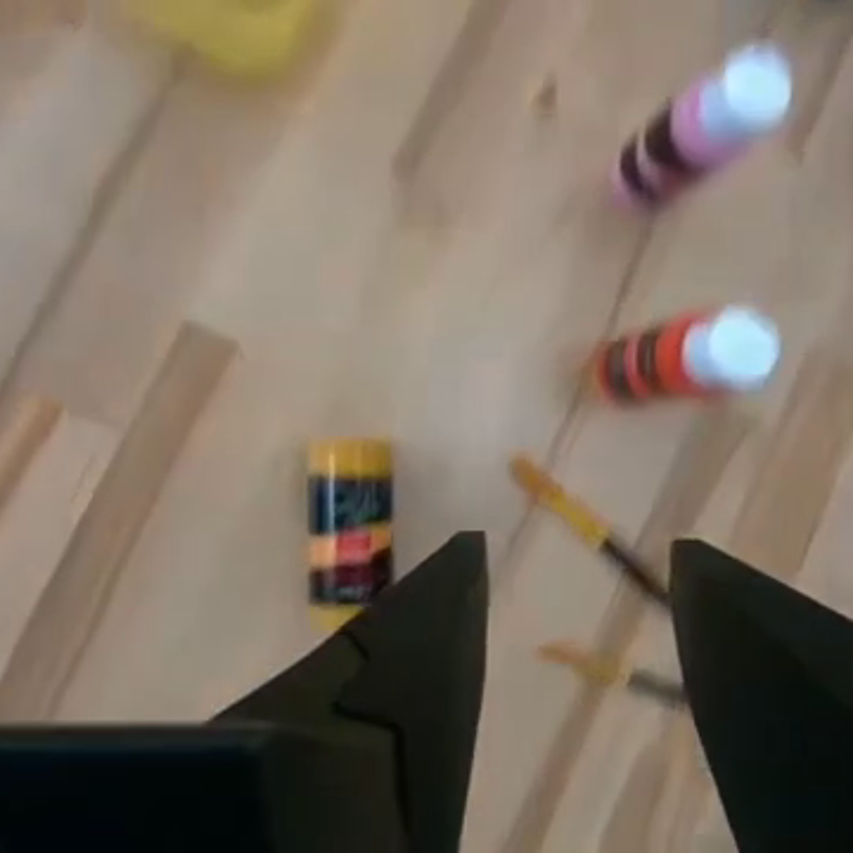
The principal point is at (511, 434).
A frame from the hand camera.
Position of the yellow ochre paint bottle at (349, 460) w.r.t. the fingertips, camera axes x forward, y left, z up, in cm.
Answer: (18.3, 7.2, 0.9)
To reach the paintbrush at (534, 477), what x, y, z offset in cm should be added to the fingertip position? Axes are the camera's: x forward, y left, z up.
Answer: (23.5, 0.0, 0.0)
